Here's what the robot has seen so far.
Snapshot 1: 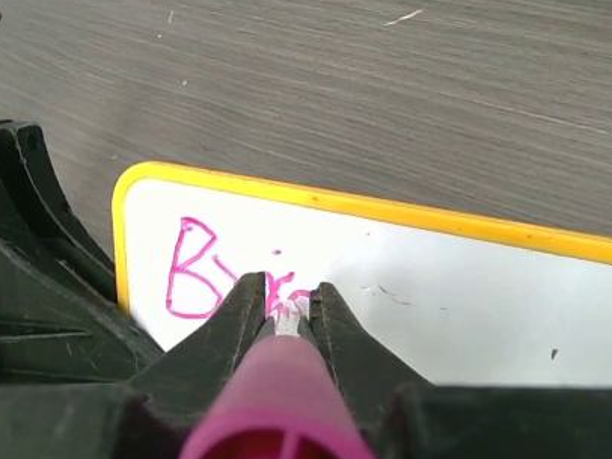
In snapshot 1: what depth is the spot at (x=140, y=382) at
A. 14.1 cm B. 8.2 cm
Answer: B.
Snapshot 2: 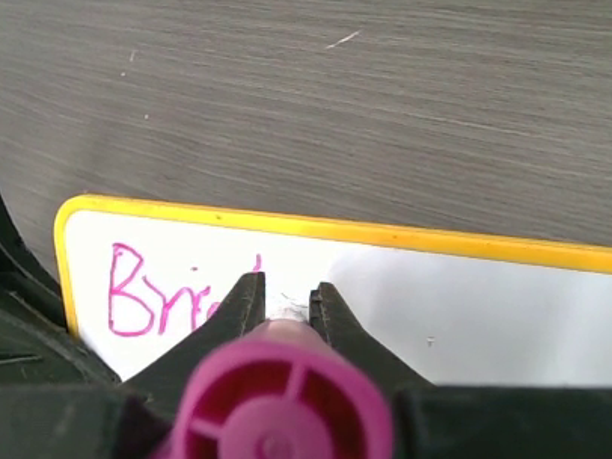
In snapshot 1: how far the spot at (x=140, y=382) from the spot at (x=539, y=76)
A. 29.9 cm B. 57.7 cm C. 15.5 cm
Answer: A.
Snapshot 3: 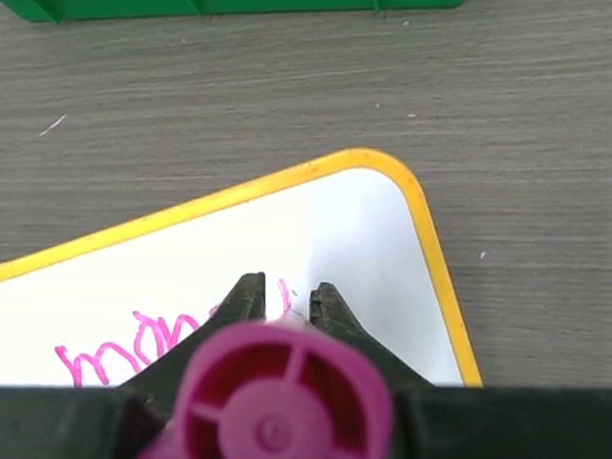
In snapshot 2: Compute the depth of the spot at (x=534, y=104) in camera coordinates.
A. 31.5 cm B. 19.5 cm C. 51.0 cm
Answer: A.
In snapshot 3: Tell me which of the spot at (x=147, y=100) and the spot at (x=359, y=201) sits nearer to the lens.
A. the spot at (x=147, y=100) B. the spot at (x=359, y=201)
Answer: B.
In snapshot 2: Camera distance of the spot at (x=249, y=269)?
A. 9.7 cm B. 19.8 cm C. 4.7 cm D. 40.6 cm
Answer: B.
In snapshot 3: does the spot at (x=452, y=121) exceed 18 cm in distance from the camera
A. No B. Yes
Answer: B.
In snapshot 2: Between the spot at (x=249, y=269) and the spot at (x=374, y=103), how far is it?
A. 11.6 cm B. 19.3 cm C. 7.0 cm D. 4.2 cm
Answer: B.
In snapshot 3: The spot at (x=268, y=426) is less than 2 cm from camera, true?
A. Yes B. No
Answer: B.
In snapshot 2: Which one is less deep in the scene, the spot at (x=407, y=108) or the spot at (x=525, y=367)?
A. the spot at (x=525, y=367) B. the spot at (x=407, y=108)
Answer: A.
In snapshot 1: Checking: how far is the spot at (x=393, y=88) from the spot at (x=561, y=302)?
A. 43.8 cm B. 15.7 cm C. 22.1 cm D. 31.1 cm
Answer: C.
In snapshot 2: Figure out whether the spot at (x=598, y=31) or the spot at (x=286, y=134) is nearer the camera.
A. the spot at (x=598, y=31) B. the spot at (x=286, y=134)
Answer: A.
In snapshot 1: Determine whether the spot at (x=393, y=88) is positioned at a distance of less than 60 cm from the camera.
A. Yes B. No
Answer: A.
